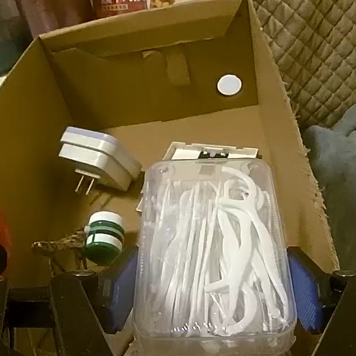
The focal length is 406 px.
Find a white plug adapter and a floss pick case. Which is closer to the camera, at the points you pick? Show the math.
White plug adapter: at (99, 158), depth ≈ 32.9 cm
Floss pick case: at (215, 255), depth ≈ 12.8 cm
Depths: 12.8 < 32.9
Closer to the camera: floss pick case
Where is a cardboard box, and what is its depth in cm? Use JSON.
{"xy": [9, 131], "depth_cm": 30.4}
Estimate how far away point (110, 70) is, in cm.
39.7
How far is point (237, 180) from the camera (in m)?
0.153
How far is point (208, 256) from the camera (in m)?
0.128
